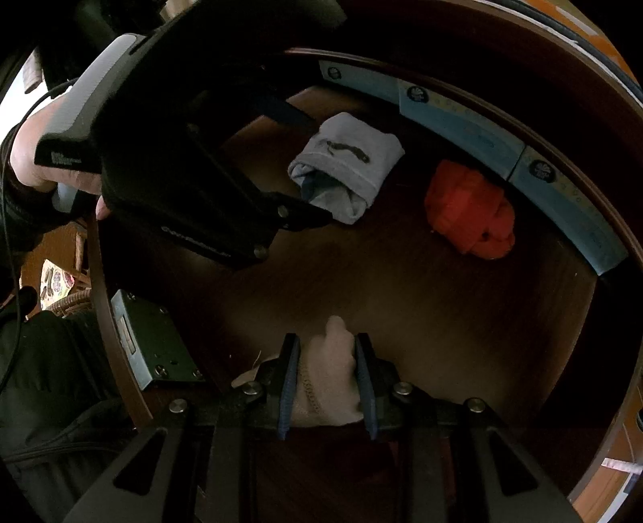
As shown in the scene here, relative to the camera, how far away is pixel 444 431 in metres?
0.06

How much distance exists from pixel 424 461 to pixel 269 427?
4.5 cm

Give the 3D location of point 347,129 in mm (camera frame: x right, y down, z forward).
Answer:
(15, -101, 148)

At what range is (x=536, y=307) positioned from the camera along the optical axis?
0.443ft

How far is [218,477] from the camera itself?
0.04 m

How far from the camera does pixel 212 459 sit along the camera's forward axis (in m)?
0.04

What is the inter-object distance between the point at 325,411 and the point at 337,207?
12.5 centimetres

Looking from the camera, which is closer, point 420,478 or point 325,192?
point 420,478

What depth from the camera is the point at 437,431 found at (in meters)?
0.05

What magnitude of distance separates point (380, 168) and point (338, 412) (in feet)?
0.46

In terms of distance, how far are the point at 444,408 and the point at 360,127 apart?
169 millimetres

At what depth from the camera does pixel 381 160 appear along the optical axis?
0.15m

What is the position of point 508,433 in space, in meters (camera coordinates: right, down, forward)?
(0.057, 0.048, 0.049)

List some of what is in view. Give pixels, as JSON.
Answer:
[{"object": "beige underwear", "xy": [330, 374]}, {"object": "grey rolled underwear", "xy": [346, 165]}]

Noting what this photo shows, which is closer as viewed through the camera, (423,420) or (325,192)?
(423,420)

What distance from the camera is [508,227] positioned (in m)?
0.14

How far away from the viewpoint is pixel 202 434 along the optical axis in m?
0.06
